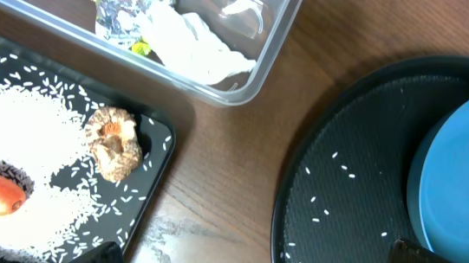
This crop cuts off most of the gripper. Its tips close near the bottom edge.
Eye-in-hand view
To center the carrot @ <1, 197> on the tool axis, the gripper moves 21.1 cm to the left and 6.0 cm down.
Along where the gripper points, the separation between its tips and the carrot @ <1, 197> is 12.0 cm.
